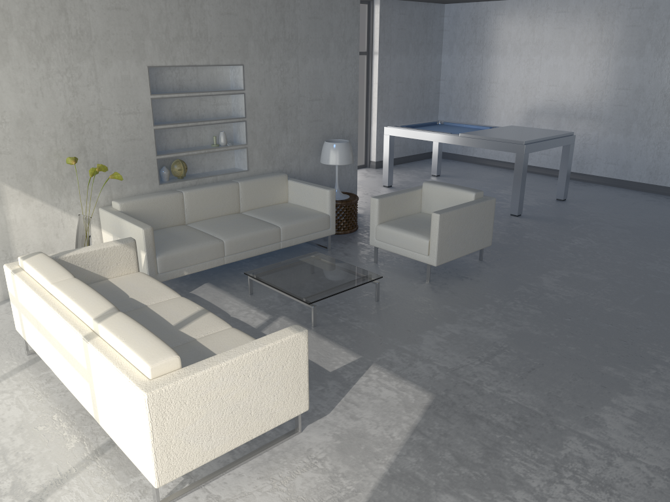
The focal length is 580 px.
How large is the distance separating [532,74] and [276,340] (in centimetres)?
747

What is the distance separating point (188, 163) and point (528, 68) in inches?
223

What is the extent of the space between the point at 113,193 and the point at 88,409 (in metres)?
2.44

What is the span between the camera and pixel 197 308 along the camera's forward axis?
11.1 feet

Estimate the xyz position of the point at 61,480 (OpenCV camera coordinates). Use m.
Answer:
(-1.21, 1.02, 2.57)

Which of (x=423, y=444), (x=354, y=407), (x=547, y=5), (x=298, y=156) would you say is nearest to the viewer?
(x=423, y=444)

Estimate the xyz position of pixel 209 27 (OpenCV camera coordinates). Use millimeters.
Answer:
(-1084, -1928, 4993)

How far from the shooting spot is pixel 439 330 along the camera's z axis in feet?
13.0

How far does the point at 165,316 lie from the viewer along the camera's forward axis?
129 inches

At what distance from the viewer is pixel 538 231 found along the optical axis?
6.11 metres

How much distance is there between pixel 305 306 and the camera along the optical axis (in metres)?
4.31

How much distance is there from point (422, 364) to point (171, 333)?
149cm

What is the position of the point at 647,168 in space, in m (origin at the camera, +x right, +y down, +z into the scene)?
(4.16, -1.09, 7.73)

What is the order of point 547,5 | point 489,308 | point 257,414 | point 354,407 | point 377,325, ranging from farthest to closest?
point 547,5 > point 489,308 > point 377,325 > point 354,407 > point 257,414

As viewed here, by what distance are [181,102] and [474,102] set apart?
224 inches

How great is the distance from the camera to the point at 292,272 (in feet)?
14.5

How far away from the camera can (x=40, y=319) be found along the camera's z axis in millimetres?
3084

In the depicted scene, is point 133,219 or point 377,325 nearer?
point 377,325

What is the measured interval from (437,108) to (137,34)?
6342 millimetres

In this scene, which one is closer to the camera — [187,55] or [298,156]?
[187,55]

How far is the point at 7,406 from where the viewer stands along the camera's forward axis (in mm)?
3101

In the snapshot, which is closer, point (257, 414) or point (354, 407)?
point (257, 414)

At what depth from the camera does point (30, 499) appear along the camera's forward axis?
2.46 m
